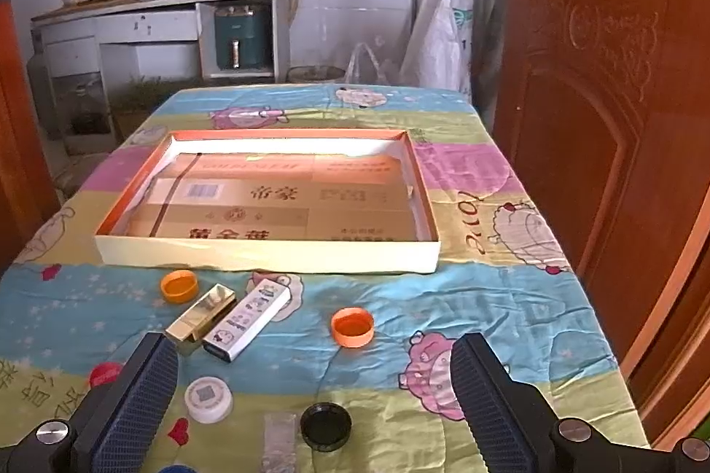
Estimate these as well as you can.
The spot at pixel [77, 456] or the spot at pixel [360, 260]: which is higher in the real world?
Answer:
spot at pixel [77, 456]
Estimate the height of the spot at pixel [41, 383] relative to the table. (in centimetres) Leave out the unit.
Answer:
0.0
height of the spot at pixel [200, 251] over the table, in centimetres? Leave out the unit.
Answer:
2.0
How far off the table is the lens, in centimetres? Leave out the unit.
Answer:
24.6
